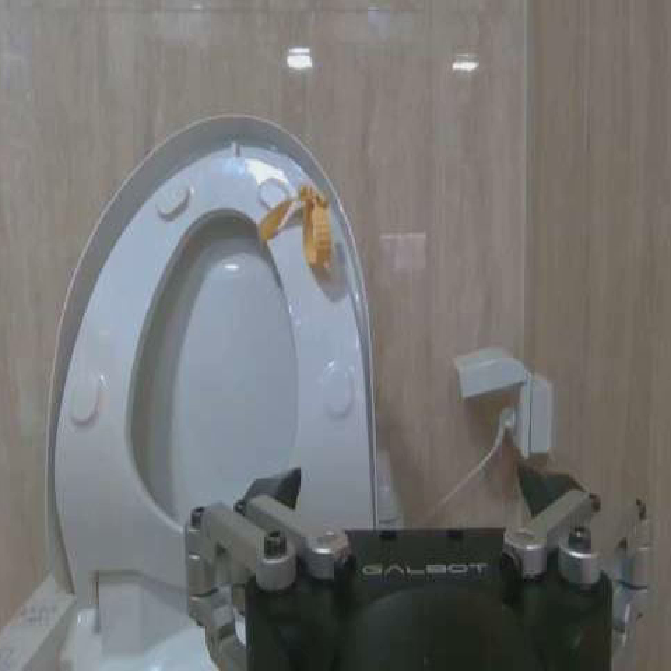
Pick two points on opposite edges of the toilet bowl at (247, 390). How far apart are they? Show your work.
True size ≈ 37.9 cm
Opposite edges: (51, 400), (371, 384)
Apparent size = √((371 - 51)² + (400 - 384)²) = 320 px
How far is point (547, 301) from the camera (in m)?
0.779
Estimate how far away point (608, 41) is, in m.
0.577
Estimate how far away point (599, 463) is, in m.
0.602
